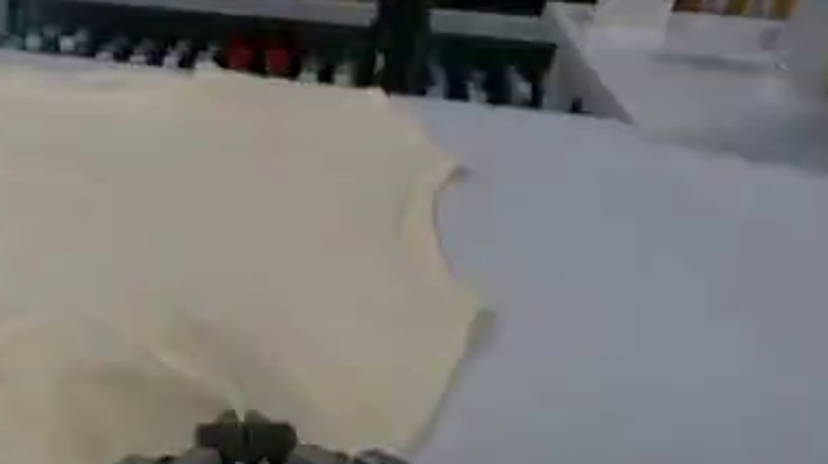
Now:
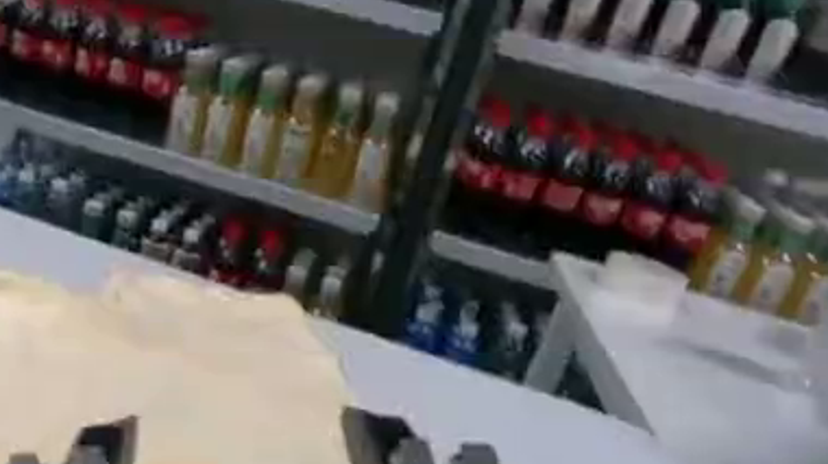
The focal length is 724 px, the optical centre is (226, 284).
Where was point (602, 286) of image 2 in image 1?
[595, 24]
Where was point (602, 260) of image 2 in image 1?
[594, 0]
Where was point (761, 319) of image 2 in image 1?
[746, 23]
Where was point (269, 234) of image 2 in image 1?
[272, 48]
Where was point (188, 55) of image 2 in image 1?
out of view
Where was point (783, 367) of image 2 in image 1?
[766, 60]
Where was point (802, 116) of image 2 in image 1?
out of view
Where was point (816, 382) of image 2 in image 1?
[790, 63]
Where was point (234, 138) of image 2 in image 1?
out of view
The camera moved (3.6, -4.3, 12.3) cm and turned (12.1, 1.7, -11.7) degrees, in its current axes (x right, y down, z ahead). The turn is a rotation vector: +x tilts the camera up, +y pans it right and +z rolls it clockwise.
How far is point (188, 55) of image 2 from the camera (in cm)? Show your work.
In image 1: out of view, so can't triangulate
Depth by eye ≈ 135.5 cm
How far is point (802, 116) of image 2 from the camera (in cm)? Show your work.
In image 1: out of view, so can't triangulate
Depth by eye ≈ 112.4 cm
